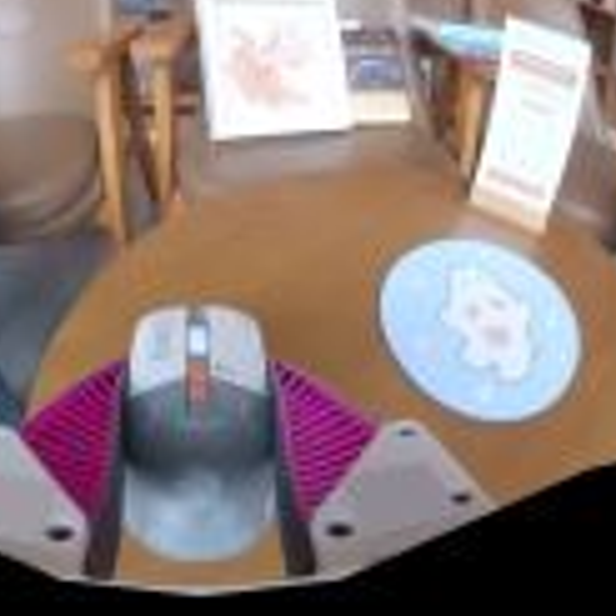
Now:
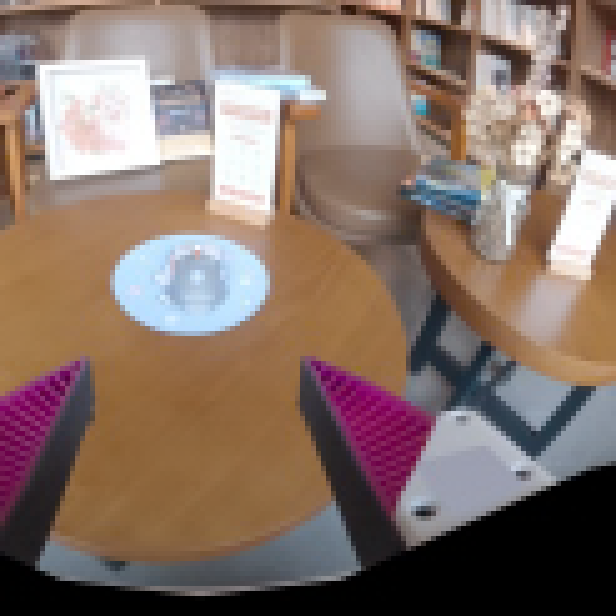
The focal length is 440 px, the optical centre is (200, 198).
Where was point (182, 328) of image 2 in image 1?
[501, 408]
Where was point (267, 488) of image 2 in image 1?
out of view
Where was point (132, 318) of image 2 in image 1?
[429, 392]
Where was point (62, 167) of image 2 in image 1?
[228, 122]
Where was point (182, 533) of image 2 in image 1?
out of view
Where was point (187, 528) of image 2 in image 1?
out of view
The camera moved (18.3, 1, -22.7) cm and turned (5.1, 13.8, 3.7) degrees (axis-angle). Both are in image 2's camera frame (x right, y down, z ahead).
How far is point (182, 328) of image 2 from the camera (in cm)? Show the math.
Match in image 1: (501, 408)
Lens distortion: too large to triangulate
Depth: about 48.4 cm
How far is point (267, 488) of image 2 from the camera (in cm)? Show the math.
Match in image 1: out of view, so can't triangulate
Depth: about 30.8 cm
